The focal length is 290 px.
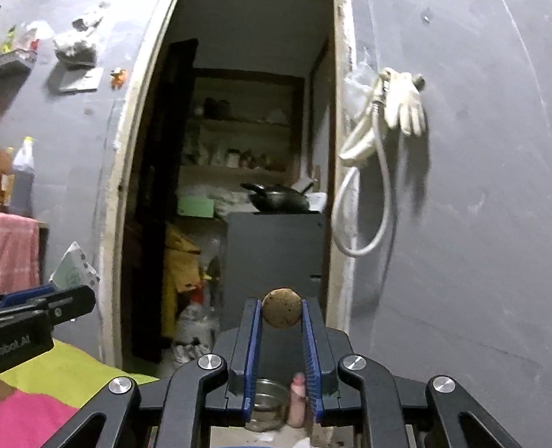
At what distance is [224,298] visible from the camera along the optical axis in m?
1.168

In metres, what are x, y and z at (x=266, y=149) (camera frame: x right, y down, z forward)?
(-0.069, -0.566, 2.196)

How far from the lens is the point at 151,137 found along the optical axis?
1625 millimetres

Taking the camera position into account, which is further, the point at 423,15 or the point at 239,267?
the point at 239,267

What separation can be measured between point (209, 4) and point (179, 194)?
4.290ft

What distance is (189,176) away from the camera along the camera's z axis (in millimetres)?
2067

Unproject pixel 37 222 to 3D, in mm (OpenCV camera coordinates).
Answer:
(-709, -8, 659)

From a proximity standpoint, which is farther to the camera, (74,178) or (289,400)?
(289,400)

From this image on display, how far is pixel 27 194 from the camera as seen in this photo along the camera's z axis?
0.623 metres

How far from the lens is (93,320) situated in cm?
75.0

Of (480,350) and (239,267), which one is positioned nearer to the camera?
(480,350)

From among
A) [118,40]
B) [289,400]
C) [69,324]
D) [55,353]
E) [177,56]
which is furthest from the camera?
[177,56]

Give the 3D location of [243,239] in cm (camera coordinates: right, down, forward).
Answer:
(-13.4, 6.3, 119.6)

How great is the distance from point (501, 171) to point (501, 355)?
0.328 meters

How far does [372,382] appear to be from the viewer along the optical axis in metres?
0.064

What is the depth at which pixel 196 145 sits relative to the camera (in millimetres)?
2098

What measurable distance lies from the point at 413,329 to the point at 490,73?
62.3 centimetres

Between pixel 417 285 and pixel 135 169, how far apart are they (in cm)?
92.7

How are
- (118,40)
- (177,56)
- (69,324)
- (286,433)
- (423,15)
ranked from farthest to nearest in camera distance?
(177,56)
(286,433)
(118,40)
(69,324)
(423,15)

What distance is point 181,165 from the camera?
2063 mm

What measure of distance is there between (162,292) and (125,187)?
96.0 cm

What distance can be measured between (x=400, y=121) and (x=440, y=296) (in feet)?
1.374

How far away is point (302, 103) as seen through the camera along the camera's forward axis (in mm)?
2171
